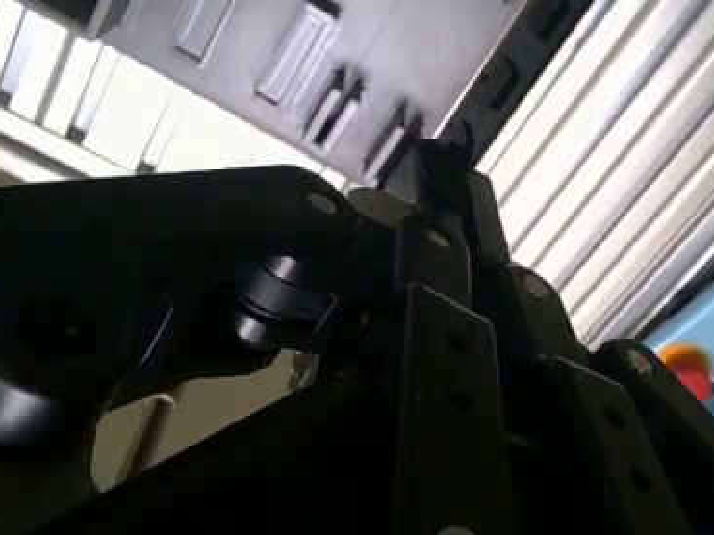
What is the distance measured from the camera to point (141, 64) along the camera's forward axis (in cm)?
38.5

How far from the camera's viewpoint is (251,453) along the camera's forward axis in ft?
0.252

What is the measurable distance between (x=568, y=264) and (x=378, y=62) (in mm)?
163

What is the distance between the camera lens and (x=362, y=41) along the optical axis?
366 millimetres

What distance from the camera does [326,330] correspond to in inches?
4.35

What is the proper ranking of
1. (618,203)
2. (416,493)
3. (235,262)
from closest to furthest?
(416,493)
(235,262)
(618,203)

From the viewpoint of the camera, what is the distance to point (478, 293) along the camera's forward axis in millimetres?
125

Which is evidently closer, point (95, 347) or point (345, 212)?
point (95, 347)

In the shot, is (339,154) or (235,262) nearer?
(235,262)

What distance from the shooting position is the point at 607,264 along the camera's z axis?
43.3cm

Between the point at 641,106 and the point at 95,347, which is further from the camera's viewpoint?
the point at 641,106

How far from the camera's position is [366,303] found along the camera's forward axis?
11.1 centimetres

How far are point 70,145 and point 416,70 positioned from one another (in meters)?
0.191

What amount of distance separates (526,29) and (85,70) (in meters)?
0.300

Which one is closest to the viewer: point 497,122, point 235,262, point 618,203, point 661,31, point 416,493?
point 416,493

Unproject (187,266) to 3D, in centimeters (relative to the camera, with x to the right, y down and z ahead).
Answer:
(-2.0, 0.0, 9.2)

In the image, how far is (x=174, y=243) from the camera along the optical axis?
0.297 feet

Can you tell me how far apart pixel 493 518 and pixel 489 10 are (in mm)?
324

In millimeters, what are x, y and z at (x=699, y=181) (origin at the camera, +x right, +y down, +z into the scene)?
(188, -47, 401)

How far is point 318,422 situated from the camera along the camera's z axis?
0.084 metres

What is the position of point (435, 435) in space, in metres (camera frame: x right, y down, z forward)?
(0.008, 0.017, 0.075)

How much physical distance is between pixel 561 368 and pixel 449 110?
30.0 centimetres

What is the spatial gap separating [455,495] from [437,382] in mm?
16
